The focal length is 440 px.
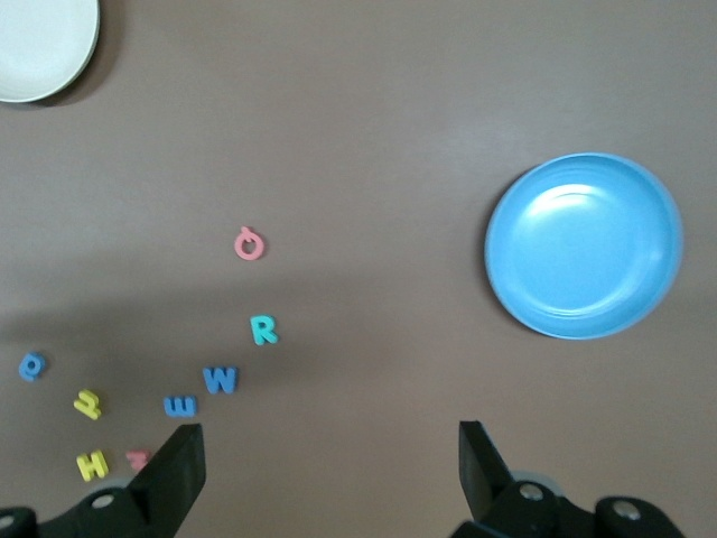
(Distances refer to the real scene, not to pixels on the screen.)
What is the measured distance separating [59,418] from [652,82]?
800 mm

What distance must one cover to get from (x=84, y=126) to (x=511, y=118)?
0.482 m

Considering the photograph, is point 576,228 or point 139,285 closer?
point 576,228

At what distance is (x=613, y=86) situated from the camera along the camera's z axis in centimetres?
45.0

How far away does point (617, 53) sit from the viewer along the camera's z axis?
1.461ft

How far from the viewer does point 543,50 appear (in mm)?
450

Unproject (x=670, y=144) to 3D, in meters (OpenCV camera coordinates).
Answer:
(0.327, -0.134, 0.454)

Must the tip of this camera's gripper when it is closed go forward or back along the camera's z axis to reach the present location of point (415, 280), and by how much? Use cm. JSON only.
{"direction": "forward", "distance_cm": 33.0}

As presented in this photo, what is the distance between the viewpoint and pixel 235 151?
48.9cm

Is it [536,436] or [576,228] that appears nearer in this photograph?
[576,228]

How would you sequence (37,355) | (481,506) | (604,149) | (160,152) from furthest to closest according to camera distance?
1. (37,355)
2. (160,152)
3. (604,149)
4. (481,506)

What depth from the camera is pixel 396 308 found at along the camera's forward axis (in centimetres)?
50.0

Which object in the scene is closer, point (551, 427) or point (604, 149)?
point (604, 149)

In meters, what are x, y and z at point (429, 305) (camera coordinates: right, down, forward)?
(0.078, 0.040, 0.497)

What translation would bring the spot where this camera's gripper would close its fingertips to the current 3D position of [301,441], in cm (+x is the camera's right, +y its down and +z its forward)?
(-6.2, 15.0, 36.8)

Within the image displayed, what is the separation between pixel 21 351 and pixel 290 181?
40.9 cm

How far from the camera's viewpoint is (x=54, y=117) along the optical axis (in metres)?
0.498

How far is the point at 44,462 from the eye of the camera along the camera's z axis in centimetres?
56.5

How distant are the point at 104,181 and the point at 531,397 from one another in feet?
1.837

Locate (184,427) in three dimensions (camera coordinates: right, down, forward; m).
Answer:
(-0.058, 0.051, 0.141)

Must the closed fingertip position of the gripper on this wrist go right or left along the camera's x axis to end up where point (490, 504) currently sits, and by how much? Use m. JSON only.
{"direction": "right", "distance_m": 0.044}

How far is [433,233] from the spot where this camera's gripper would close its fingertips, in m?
0.349

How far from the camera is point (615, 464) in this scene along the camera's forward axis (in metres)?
0.507

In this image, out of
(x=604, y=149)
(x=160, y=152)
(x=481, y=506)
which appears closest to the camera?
(x=481, y=506)

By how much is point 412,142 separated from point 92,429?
0.536 m

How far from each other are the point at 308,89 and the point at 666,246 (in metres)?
0.416

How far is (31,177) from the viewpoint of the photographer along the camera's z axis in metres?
0.511
